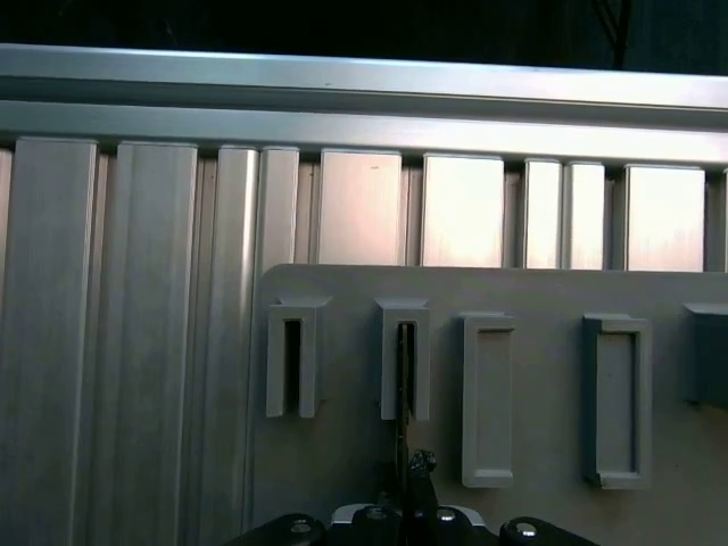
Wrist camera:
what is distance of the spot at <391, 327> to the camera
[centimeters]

14.7 centimeters

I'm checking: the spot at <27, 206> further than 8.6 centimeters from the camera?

yep

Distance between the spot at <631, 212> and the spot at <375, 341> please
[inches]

4.4 inches

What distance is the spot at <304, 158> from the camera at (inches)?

6.9 inches

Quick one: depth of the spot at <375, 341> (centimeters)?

16.4 centimeters

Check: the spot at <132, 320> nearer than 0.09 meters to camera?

nope

